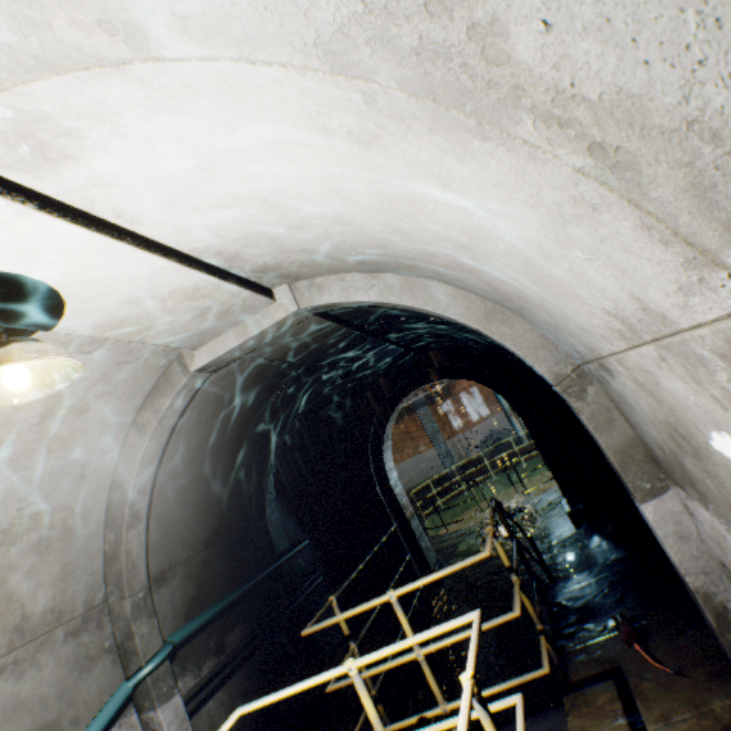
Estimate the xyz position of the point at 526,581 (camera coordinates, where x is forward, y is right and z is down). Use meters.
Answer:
(9.00, 3.00, 4.01)

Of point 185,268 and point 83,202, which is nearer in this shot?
point 83,202

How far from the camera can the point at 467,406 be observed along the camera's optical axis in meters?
25.1

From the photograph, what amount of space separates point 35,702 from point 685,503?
181 inches

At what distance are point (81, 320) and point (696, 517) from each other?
12.4 ft

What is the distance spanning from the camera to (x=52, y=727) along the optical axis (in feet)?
11.7

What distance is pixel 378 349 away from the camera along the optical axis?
7582 mm

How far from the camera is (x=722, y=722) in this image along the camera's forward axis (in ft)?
9.35

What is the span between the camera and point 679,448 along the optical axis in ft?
7.62

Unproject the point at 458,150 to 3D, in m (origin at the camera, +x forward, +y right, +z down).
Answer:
(1.28, 0.24, -0.57)

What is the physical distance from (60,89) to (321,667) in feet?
23.2

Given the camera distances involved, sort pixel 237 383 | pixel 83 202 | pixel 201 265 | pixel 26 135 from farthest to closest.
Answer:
pixel 237 383 > pixel 201 265 > pixel 83 202 > pixel 26 135

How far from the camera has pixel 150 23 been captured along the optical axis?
1170mm

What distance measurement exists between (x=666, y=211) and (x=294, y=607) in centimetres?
679

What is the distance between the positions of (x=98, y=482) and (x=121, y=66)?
12.2 ft

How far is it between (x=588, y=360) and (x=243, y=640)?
15.8ft

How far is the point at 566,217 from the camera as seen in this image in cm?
127

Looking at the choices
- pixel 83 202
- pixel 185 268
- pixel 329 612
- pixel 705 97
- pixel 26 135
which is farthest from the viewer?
pixel 329 612

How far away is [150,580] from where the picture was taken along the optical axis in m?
4.80

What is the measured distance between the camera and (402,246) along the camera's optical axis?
2789 mm

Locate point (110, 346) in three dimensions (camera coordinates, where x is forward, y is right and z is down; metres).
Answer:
(3.50, -1.79, -0.13)

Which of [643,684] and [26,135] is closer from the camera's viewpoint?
[26,135]

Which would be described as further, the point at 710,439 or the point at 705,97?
the point at 710,439
